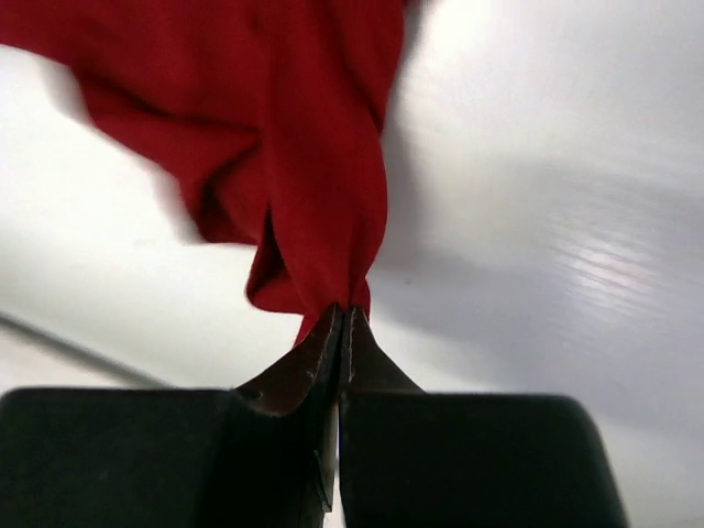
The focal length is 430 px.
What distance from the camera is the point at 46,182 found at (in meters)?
0.234

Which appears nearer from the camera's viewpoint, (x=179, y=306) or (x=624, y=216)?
(x=624, y=216)

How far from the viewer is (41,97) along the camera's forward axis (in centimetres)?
20.8

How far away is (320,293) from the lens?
160mm

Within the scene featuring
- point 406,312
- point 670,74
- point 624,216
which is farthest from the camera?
point 406,312

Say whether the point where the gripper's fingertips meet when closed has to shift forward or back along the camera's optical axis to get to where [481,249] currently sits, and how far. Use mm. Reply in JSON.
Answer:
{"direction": "forward", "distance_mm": 23}

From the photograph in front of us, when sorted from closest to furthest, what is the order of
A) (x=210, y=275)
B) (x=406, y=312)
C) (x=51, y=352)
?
(x=406, y=312), (x=210, y=275), (x=51, y=352)

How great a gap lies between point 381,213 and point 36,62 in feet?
0.589

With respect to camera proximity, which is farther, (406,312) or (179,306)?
(179,306)

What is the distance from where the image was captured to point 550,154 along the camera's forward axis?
149mm

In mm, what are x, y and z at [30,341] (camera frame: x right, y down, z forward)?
(-243, 59, 313)

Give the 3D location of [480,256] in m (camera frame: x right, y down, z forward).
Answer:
(0.047, -0.002, 0.173)

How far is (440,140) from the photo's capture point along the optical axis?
15.8 cm

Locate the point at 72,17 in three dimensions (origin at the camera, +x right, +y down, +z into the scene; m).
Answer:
(-0.120, -0.101, 0.177)

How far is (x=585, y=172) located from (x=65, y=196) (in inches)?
10.05

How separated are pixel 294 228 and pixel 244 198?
0.037 metres

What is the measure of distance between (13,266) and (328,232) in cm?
24.9

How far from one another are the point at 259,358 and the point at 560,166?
18.1 centimetres

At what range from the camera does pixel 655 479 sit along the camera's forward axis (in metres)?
0.195

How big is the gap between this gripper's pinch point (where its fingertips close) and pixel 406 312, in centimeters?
5.5

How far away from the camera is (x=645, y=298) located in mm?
160

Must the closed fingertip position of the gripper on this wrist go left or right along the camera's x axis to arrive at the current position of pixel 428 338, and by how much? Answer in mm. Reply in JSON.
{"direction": "right", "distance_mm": 37}

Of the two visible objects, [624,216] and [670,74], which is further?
[624,216]

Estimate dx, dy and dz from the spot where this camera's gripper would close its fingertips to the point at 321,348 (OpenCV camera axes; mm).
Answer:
(-4, 2, -47)

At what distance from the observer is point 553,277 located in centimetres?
16.8

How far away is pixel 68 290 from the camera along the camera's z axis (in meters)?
0.273

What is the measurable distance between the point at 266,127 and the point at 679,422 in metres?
0.207
